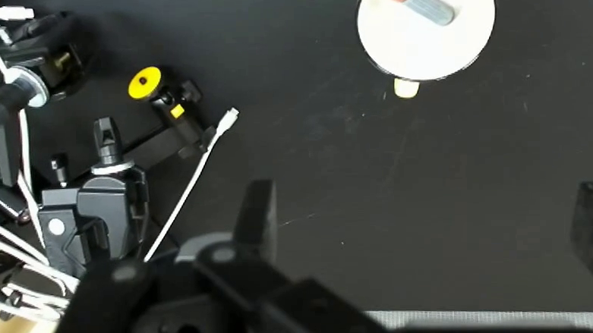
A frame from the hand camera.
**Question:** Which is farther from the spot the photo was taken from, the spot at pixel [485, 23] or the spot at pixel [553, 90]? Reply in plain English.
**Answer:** The spot at pixel [553, 90], it's more distant.

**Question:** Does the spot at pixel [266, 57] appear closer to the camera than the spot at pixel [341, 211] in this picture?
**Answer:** yes

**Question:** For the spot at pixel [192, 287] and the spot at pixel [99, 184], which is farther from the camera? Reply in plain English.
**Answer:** That's the spot at pixel [99, 184].

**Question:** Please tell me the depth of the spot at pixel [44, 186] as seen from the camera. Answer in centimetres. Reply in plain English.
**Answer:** Around 52.9 cm.

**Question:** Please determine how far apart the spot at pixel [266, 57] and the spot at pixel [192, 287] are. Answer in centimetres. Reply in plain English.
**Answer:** Around 41.9 cm.

